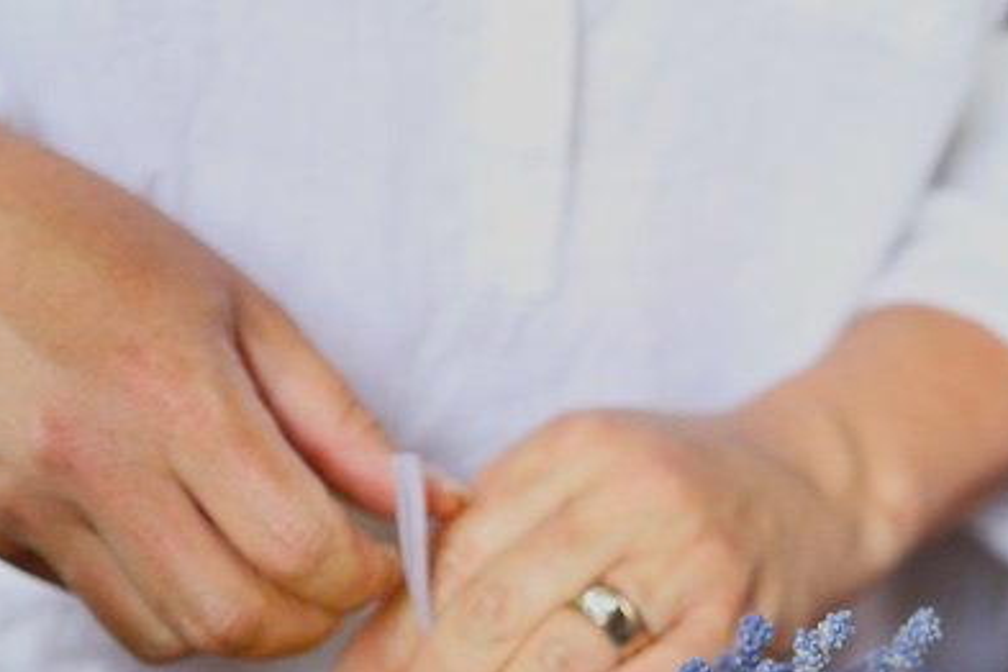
Does the white ribbon end held in fingers measure wider than 2 cm across? (yes/no) No.
Let me know the depth of the white ribbon end held in fingers. 106.3 cm.
